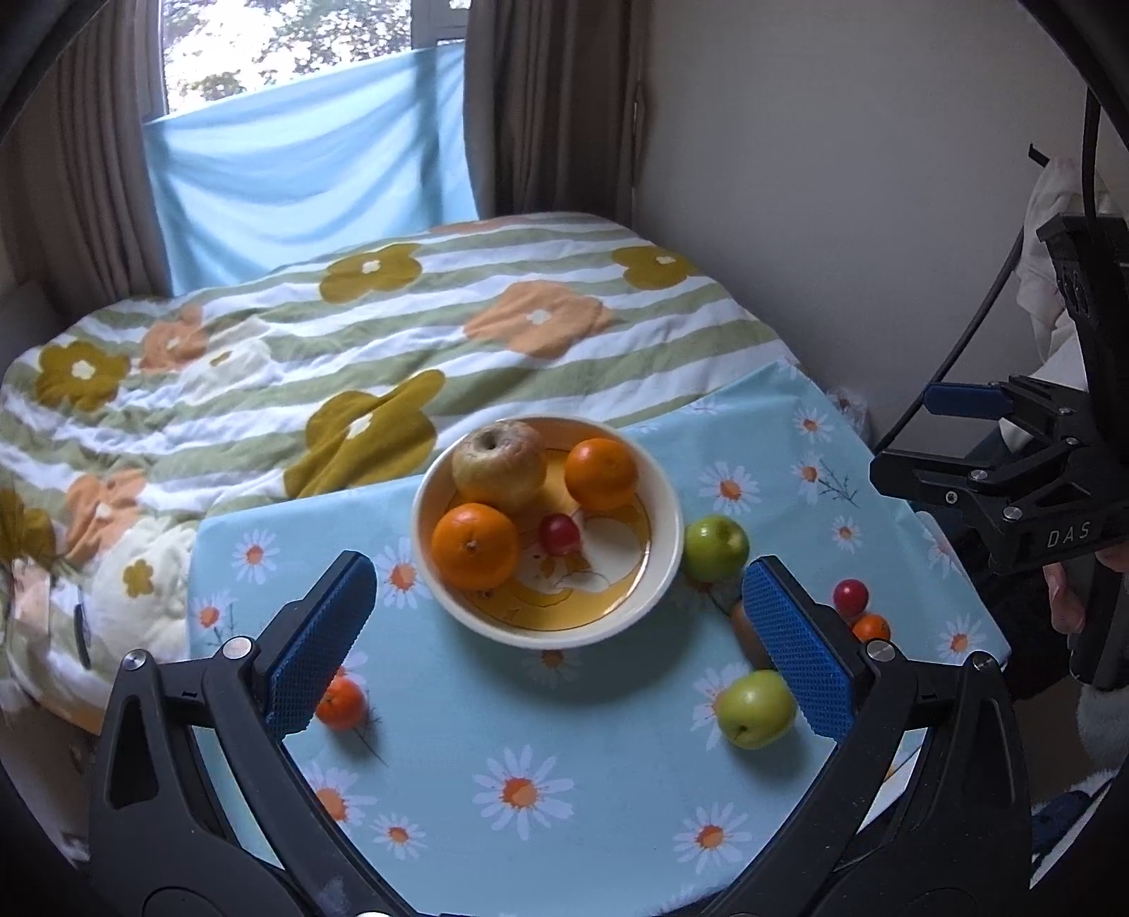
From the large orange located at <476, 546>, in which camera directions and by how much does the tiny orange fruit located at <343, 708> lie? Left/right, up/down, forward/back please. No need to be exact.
3in left, 4in down, 2in back.
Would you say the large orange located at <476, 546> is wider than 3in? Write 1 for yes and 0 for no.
0
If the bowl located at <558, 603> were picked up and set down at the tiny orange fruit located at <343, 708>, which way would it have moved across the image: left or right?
Left.
